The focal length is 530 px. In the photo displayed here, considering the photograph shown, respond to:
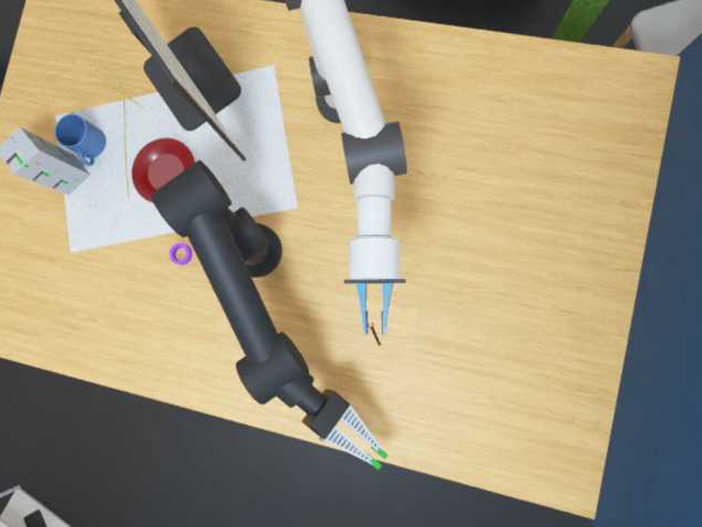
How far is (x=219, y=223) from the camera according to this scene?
34.55 inches

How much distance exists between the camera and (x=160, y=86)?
4.057 ft

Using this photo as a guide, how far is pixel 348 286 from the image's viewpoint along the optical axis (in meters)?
1.170

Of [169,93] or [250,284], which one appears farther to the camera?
[169,93]

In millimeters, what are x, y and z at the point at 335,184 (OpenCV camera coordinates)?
(-37, -177, 1195)

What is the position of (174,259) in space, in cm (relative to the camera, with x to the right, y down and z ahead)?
(-40.3, -0.9, 118.3)

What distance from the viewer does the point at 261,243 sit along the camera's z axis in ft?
3.256

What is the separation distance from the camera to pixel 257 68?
4.053 feet

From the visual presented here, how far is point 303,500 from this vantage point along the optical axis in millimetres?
1960

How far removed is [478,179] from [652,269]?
0.377 metres

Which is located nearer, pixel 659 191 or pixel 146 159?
pixel 659 191

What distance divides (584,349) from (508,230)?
28.8cm

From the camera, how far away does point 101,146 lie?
1.227 m

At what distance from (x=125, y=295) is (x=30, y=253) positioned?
272 mm

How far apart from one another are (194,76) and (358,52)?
622mm

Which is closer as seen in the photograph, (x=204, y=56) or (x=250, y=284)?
(x=250, y=284)

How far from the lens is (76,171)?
1187 millimetres
